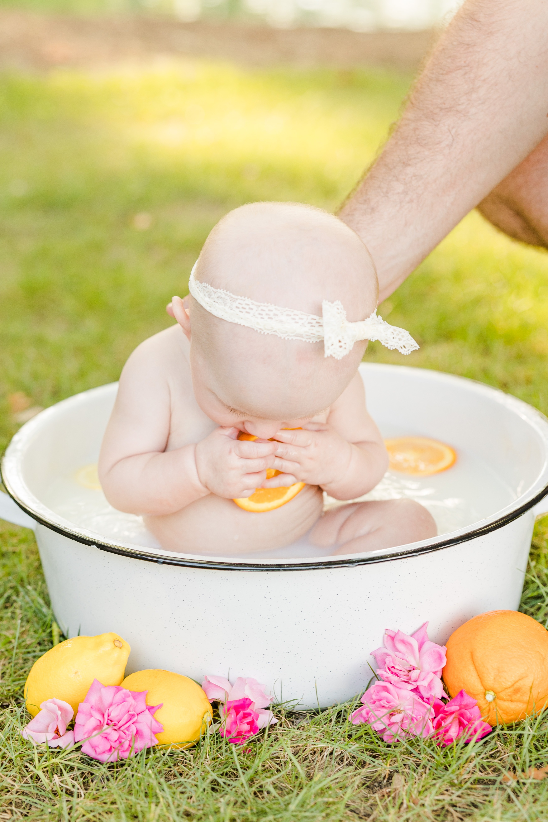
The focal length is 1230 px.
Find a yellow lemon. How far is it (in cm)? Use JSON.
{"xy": [76, 669], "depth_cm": 87.9}
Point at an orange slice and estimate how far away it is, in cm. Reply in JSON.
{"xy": [268, 493], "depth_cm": 96.3}
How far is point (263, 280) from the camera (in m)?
0.809
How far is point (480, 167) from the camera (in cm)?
106.0
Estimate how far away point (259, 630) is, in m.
0.877
